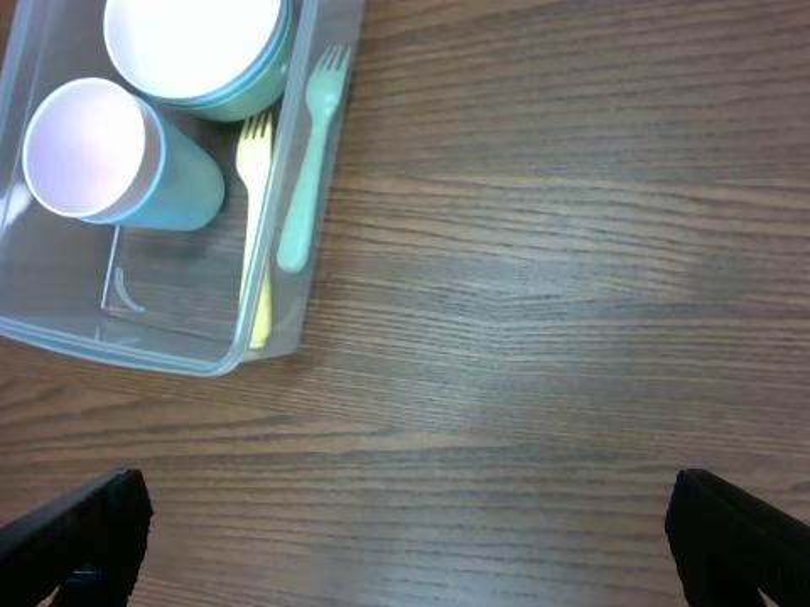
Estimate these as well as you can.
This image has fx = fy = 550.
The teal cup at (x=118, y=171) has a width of 7 cm.
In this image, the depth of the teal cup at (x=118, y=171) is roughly 29 cm.
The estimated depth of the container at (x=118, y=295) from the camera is 40 cm.
